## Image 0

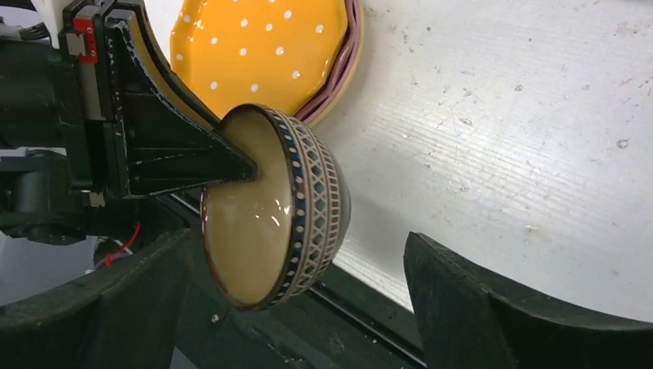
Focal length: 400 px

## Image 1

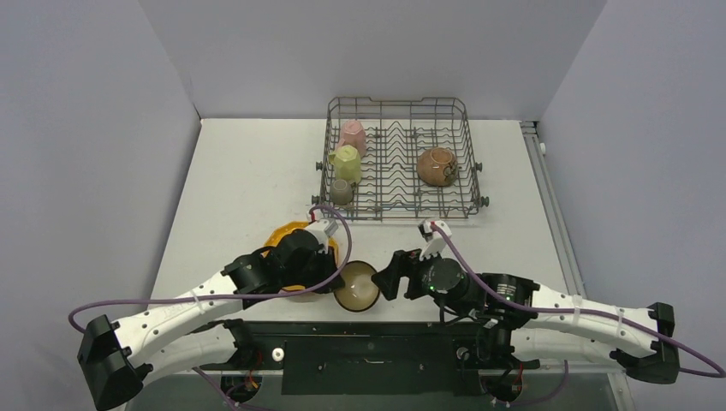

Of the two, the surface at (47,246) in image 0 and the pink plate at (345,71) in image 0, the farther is the surface at (47,246) in image 0.
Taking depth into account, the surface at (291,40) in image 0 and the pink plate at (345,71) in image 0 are 59 mm apart.
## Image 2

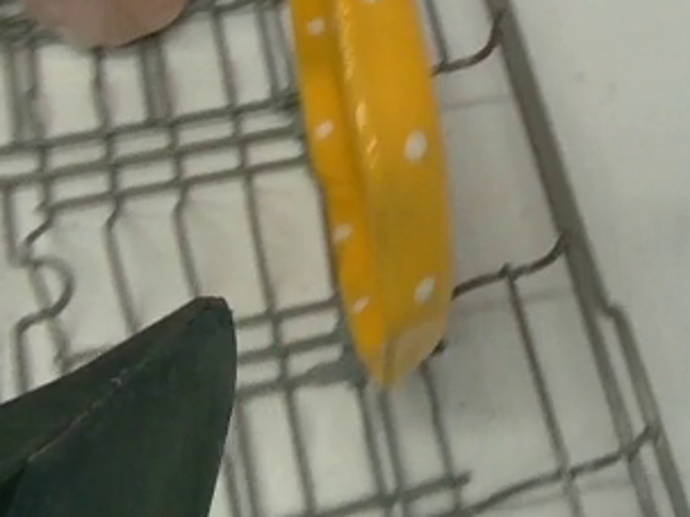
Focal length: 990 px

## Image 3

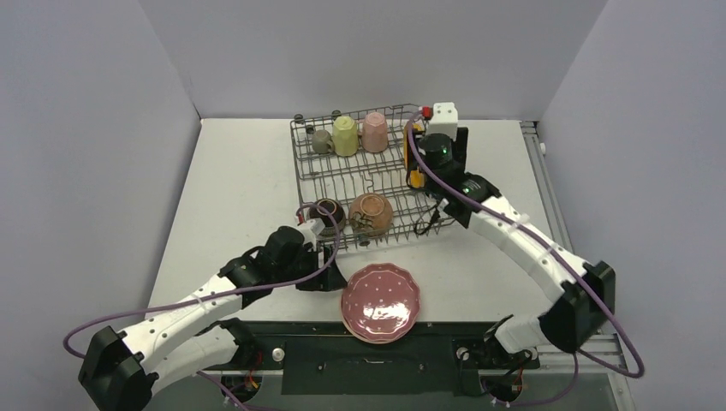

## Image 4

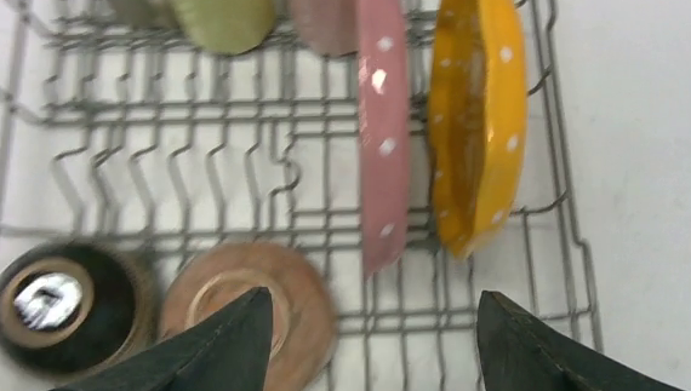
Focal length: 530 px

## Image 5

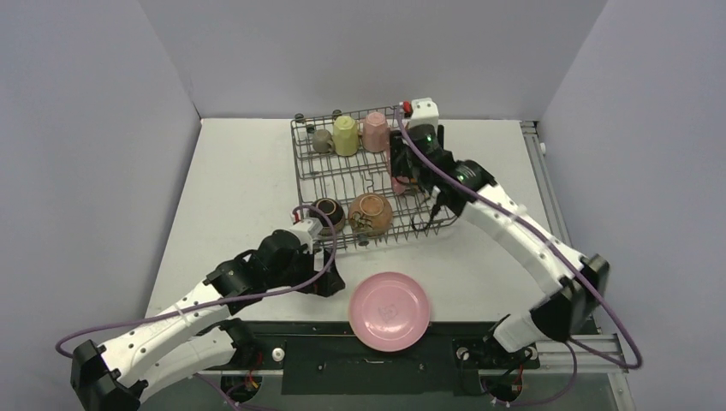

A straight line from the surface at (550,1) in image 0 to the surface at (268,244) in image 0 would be 284 mm long.
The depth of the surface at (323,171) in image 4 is 457 mm.
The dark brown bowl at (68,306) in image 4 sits 350 mm from the camera.
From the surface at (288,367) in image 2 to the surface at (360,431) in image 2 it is 41 mm.
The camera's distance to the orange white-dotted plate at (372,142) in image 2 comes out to 273 mm.
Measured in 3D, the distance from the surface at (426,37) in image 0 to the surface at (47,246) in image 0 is 581 mm.
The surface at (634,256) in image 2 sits 447 mm from the camera.
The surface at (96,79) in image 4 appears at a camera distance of 488 mm.
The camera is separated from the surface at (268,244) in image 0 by 203 mm.
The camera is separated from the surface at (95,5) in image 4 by 509 mm.
